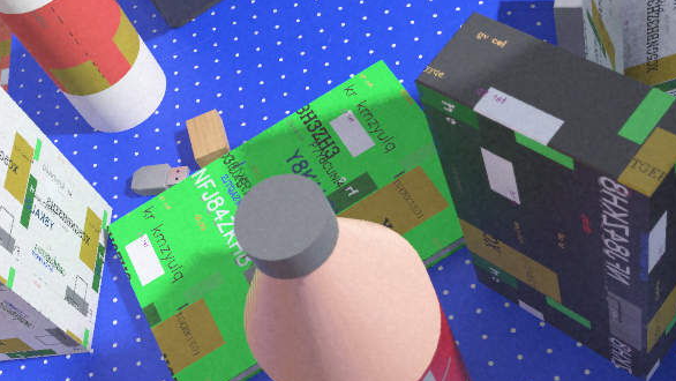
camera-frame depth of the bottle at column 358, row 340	12.2in.
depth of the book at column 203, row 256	20.8in.
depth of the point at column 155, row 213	21.8in.
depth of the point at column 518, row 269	17.1in.
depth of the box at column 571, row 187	13.1in.
